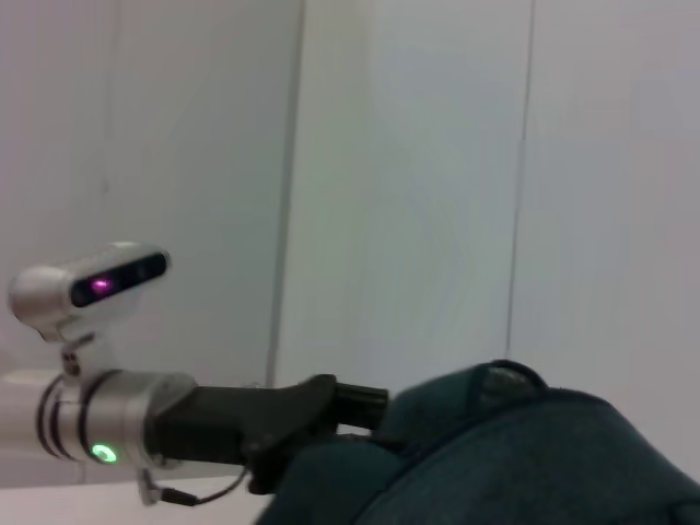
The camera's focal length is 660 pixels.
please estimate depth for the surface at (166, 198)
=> The surface at (166, 198) sits about 1093 mm away.
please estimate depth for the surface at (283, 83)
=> The surface at (283, 83) sits about 1167 mm away.
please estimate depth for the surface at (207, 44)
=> The surface at (207, 44) sits about 1113 mm away.
